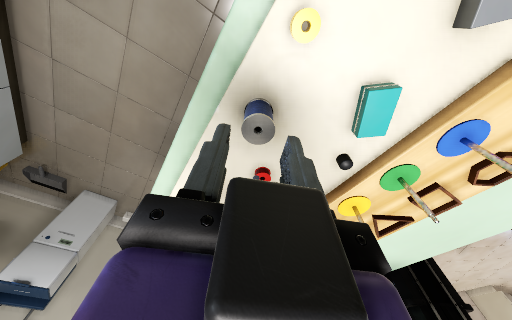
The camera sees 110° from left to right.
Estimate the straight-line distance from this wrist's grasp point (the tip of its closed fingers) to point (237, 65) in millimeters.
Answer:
89

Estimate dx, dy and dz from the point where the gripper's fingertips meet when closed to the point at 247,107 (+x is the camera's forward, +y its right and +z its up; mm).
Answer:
(33, -10, 41)

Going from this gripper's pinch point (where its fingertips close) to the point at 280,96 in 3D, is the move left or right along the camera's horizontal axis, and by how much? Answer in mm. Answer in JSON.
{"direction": "right", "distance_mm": 25}

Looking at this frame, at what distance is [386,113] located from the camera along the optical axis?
182mm

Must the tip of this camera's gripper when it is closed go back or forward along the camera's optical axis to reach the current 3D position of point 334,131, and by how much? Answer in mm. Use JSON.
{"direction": "forward", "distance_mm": 58}

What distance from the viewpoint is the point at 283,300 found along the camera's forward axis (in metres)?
0.033

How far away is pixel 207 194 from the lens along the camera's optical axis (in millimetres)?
88

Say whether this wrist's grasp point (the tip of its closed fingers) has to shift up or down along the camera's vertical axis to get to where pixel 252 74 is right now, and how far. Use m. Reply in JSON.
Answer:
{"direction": "up", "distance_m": 0.070}

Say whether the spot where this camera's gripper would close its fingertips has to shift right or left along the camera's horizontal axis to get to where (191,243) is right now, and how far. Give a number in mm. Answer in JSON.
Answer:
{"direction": "left", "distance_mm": 22}

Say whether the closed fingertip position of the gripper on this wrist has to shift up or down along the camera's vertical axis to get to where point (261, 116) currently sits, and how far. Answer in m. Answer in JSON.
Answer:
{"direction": "up", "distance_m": 0.025}

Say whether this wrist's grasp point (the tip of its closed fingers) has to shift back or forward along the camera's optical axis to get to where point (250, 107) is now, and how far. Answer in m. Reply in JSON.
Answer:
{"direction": "forward", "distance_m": 0.024}

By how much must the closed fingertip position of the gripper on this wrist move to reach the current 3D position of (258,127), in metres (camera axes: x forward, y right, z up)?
(0.025, 0.002, 0.019)

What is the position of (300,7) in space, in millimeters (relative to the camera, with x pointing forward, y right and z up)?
(147, 36, 124)

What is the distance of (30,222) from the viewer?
1399mm

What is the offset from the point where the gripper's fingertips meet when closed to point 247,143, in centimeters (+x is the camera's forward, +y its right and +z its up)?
(7.2, -1.1, 0.7)

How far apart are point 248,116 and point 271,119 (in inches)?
0.83

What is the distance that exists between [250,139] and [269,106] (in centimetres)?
4.4

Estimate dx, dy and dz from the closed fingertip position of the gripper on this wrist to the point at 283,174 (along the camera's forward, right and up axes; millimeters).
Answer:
(-13, 21, -26)

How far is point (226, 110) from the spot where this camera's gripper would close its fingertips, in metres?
0.070

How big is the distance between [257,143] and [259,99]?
49 millimetres
